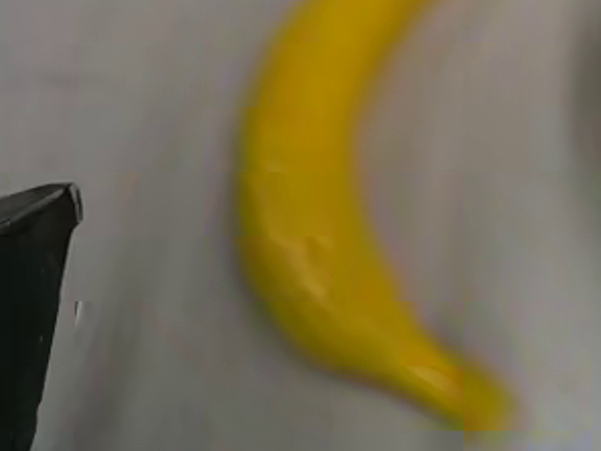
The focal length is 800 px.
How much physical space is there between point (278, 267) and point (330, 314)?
16 mm

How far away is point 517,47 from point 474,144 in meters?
0.032

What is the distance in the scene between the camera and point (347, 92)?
20.0cm

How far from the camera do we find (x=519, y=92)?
20.9 centimetres

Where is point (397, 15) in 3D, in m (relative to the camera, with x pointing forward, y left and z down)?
(0.210, -0.026, -0.057)

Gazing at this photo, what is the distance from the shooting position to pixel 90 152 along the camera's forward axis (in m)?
0.221

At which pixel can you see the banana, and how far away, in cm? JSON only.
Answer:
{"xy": [345, 181], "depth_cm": 19.2}

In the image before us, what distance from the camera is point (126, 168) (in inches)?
8.61

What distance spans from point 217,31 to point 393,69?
53 mm

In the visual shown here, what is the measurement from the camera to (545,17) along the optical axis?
0.705 ft

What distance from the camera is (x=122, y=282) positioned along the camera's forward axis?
20.7 centimetres

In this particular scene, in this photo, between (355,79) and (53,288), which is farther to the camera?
(355,79)

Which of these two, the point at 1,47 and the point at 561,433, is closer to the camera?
the point at 561,433

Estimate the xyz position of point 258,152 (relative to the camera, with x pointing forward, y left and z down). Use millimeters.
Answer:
(191, 10, -18)

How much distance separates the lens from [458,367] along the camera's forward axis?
18.3cm

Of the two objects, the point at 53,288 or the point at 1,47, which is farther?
the point at 1,47

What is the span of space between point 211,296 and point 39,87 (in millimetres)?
84

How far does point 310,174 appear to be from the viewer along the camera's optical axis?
0.187 m
